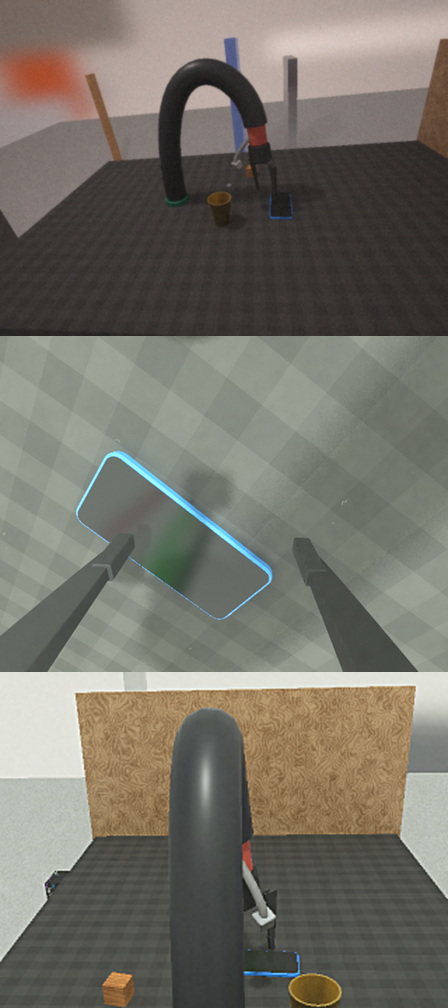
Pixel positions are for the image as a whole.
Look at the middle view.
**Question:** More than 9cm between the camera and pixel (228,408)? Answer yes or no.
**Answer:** Yes

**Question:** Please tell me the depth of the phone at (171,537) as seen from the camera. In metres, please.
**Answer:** ~0.189m

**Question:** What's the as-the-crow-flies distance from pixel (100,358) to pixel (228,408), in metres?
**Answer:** ~0.085m

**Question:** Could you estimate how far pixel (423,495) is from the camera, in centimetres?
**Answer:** ~15.1cm

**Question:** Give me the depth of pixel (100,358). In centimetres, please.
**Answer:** ~15.4cm

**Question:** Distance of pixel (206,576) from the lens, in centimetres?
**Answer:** ~19.8cm

